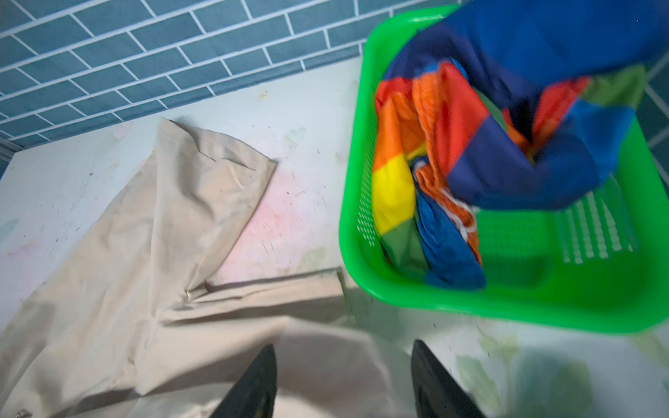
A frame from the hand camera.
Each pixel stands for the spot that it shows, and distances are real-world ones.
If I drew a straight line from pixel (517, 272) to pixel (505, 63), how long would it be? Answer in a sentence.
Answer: That's roughly 0.211 m.
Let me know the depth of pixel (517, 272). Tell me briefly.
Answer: Somewhere near 0.269 m.
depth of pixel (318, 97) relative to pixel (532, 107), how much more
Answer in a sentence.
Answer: Depth difference is 0.183 m.
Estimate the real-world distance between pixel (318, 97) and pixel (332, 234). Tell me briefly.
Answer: Around 0.254 m, point to point.
